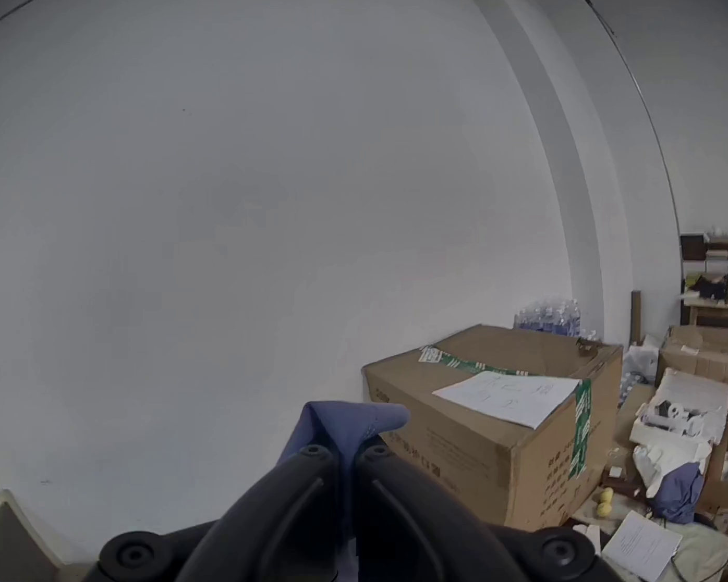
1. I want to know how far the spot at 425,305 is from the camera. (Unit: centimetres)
around 106.9 centimetres
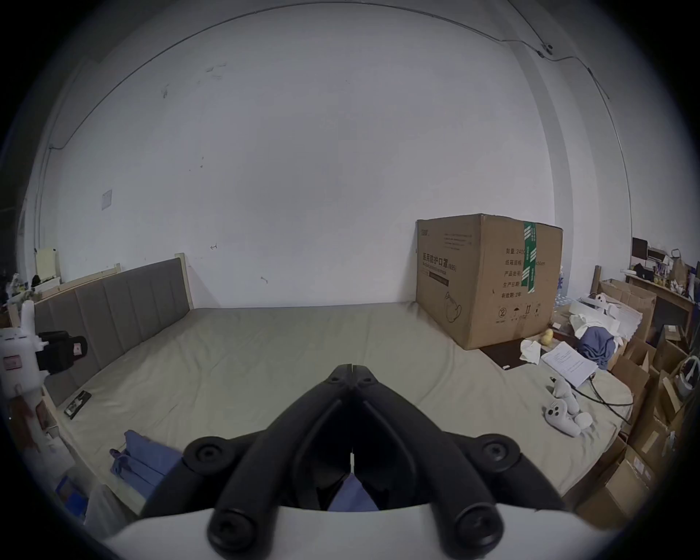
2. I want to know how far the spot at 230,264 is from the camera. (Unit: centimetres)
around 114.0 centimetres
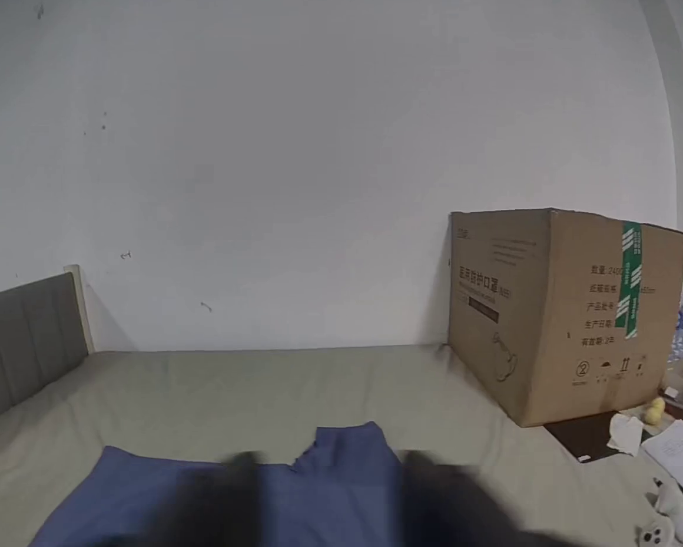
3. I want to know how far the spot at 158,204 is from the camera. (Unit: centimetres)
around 112.8 centimetres
